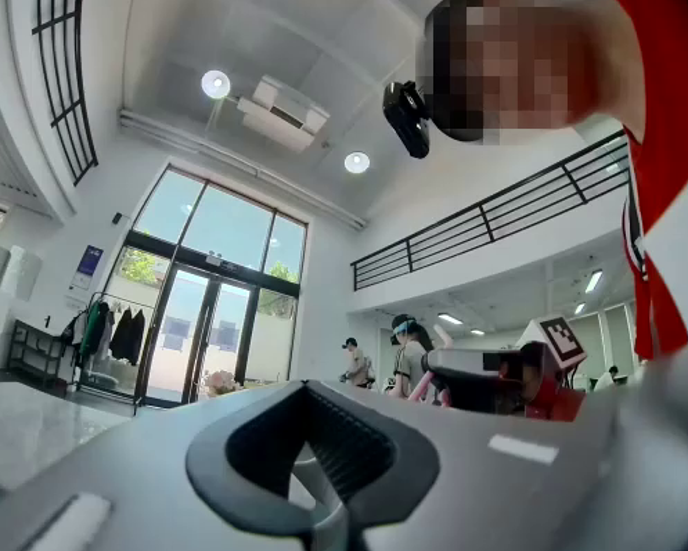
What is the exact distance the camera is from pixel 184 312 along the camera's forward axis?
2.828 metres

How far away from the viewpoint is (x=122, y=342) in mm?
1846

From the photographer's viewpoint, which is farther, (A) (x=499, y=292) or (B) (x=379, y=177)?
(B) (x=379, y=177)

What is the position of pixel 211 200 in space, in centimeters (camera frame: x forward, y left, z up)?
(368.6, 272.1, 162.2)

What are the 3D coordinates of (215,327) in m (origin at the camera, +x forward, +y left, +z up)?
(3.124, 2.207, -0.911)

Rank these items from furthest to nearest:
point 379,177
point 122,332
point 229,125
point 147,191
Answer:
point 379,177 > point 229,125 > point 147,191 > point 122,332

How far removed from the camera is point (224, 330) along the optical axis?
3227mm

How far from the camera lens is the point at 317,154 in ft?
15.457

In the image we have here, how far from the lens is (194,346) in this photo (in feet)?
9.148

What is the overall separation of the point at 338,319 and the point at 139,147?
562.4 centimetres

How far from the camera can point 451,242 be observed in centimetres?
372.6

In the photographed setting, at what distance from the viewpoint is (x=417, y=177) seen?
4652mm

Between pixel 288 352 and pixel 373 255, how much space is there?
2.875 metres

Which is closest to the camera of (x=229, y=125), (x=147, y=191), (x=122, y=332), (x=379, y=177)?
(x=122, y=332)

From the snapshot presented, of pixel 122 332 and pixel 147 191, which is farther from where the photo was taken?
pixel 147 191

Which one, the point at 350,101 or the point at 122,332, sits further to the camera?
the point at 350,101

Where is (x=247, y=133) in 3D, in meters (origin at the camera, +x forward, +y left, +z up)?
(3.932, 2.096, 3.303)

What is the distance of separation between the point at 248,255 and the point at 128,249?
2.260 m

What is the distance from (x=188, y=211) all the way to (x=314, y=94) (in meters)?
3.511

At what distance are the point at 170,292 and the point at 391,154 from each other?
221.04 inches

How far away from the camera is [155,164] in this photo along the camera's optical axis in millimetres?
2714

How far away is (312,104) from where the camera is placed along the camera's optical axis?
3232 millimetres

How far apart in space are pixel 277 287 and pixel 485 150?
5.032m
